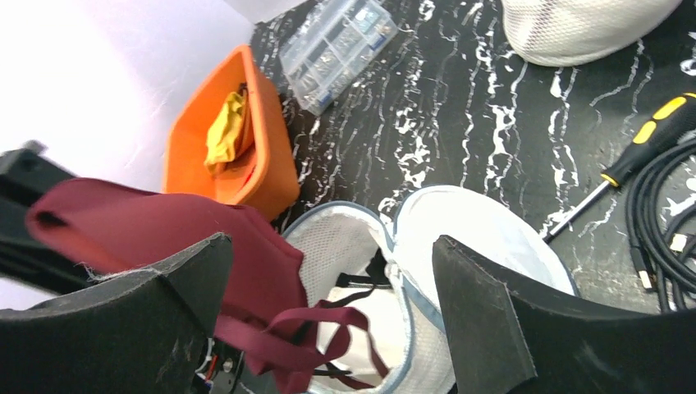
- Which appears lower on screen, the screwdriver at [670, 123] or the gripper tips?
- The gripper tips are lower in the photo.
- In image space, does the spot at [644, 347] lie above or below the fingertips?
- The spot at [644, 347] appears below the fingertips in the image.
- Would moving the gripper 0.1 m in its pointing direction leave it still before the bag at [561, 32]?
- yes
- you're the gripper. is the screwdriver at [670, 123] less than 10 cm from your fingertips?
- no
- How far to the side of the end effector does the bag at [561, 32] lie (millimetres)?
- The side-to-side move that centers the gripper on the bag at [561, 32] is 206 mm to the right.
